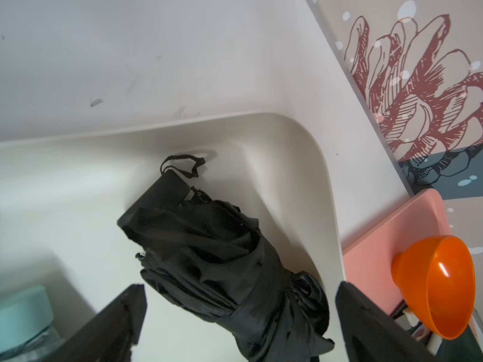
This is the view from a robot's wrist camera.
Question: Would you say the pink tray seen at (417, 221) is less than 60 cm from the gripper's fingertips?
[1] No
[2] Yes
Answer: 2

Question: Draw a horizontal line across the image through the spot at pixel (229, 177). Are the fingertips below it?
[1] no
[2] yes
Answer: 2

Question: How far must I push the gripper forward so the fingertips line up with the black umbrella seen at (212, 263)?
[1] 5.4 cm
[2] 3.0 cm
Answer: 2

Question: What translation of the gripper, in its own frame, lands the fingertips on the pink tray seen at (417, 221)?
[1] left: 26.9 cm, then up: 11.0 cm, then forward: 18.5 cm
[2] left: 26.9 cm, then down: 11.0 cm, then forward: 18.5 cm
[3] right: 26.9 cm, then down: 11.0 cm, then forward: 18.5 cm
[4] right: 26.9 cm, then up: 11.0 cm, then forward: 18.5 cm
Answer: 3

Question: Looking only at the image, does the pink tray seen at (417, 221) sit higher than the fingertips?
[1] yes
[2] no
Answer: 1

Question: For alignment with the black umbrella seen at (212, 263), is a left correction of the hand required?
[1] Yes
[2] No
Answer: 1

